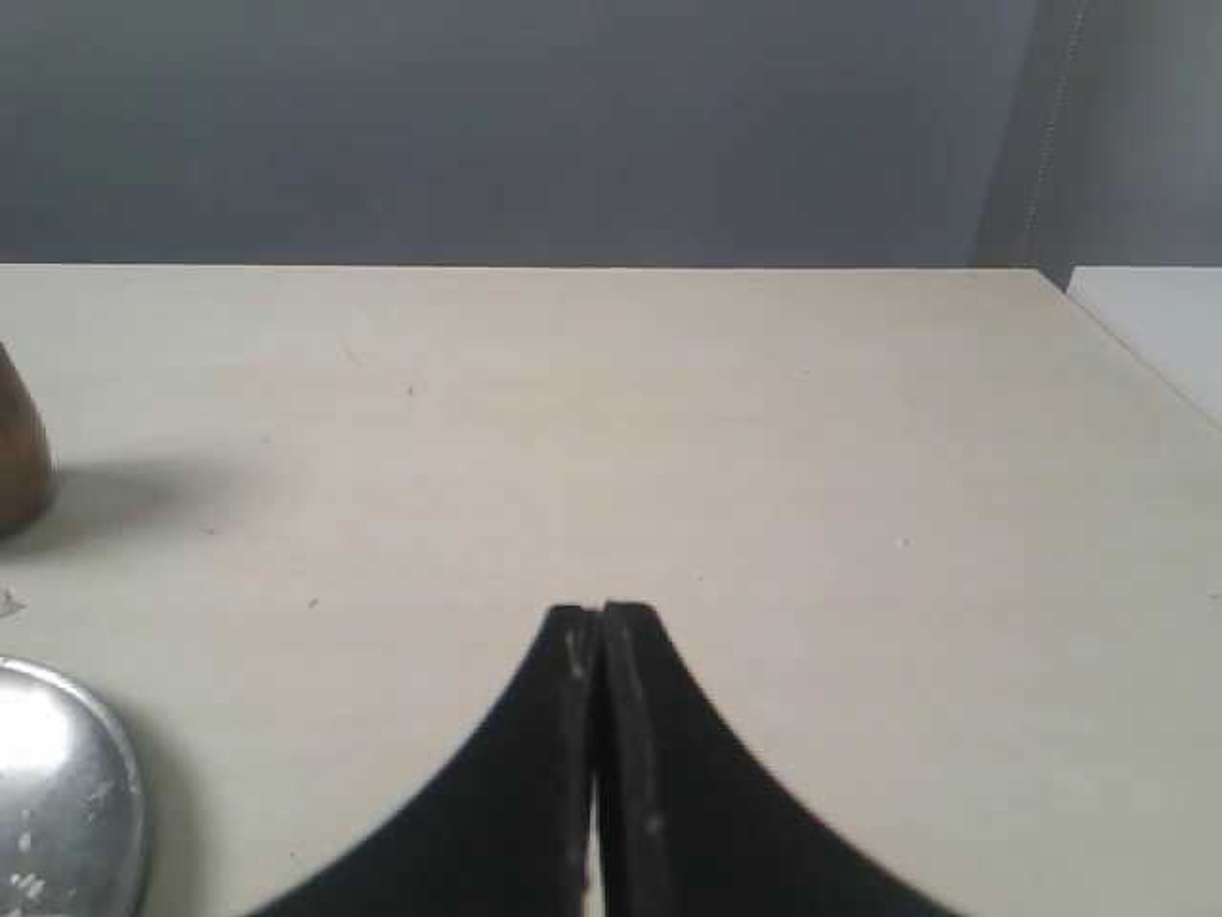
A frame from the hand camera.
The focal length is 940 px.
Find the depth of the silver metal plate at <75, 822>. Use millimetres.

Roughly 294 mm

